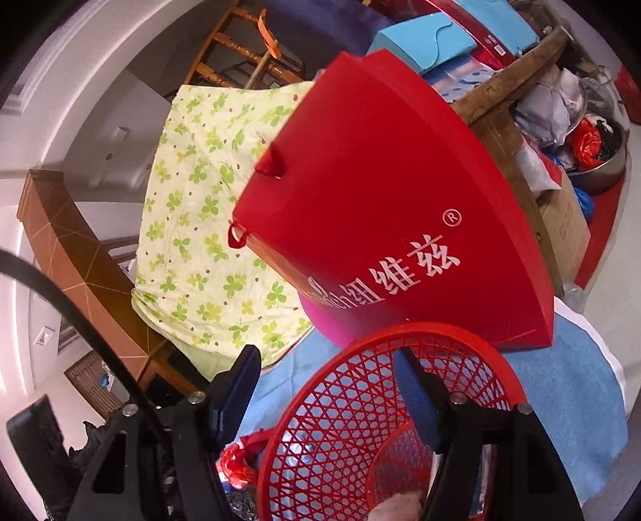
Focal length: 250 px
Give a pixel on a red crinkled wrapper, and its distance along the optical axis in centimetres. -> (236, 461), 39.0 cm
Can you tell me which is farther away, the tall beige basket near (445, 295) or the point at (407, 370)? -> No tall beige basket in view, so I can't say.
